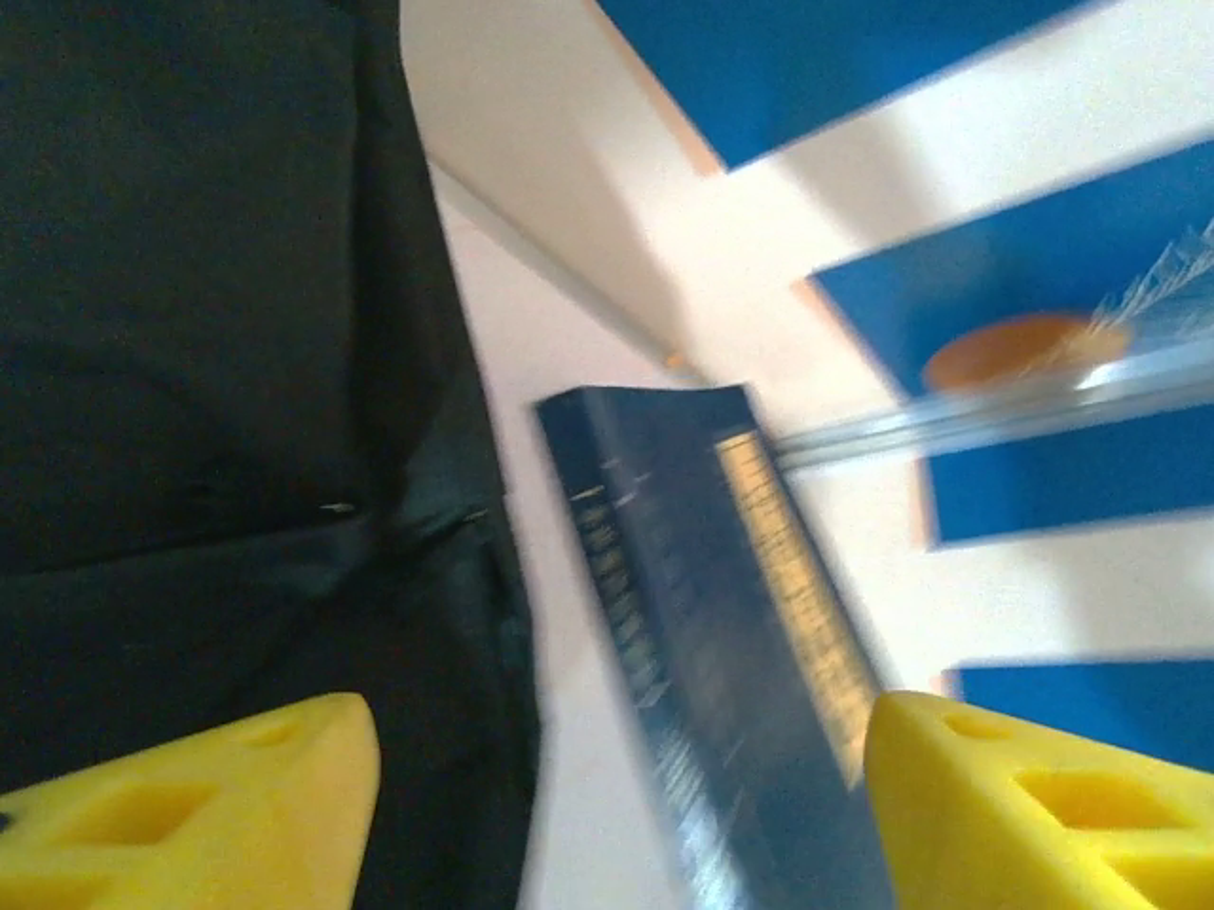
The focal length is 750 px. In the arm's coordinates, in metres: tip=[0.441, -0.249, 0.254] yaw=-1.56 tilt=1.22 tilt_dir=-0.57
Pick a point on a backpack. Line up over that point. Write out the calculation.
Backpack: at (192, 285)
Where the gripper would land: (64, 761)
Error right in the image: about -0.020 m, after correcting for the viewing angle (in raw pixels, the point is right of the landing spot)
Error up in the image: about 0.109 m
Image right, in the arm's axes = (cos(yaw), sin(yaw)) = (cos(-1.56), sin(-1.56)) = (0.011, -1.000)
Image up, in the arm's axes = (-sin(yaw), cos(yaw)) = (1.000, 0.011)
Move = error right * image right + error up * image up = -0.020 * (0.011, -1.000) + 0.109 * (1.000, 0.011) = (0.109, 0.021) m
Target = tip + move = (0.441, -0.249) + (0.109, 0.021) = (0.550, -0.228) m
Length of the move = sqrt(0.109^2 + 0.021^2) = 0.111 m
Lined up already (within 0.02 m)? 0.111 >= 0.02, so no
